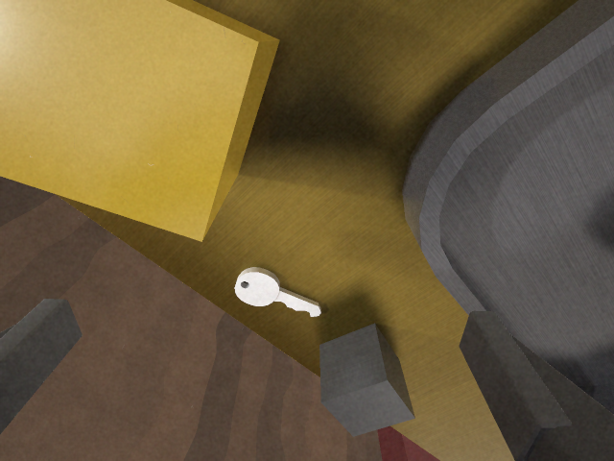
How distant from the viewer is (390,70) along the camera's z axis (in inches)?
4.20

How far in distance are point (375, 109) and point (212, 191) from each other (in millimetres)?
66

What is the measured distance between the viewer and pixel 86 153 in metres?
0.073

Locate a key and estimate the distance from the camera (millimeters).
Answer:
(271, 291), 150 millimeters

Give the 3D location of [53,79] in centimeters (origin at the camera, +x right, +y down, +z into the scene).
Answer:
(-5.0, -3.0, 6.5)

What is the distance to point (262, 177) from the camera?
0.126 metres

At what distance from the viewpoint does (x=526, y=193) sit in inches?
4.91

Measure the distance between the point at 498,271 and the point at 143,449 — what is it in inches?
17.59

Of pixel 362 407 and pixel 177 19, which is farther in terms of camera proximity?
pixel 362 407

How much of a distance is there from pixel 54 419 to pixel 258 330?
33.7cm

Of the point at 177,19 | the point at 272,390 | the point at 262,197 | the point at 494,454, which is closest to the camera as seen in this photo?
the point at 177,19

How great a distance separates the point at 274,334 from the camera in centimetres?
16.9

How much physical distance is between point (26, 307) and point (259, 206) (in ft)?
1.382

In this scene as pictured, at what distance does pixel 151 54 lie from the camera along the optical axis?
0.063 metres

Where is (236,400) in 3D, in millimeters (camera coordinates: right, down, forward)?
(-115, 275, 535)

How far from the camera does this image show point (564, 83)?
0.345 feet

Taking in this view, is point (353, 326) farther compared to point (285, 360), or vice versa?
point (285, 360)

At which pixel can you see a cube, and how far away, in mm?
(129, 104), 67 mm

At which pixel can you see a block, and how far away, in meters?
(364, 381), 0.142 meters

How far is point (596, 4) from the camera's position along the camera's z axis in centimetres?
8.8
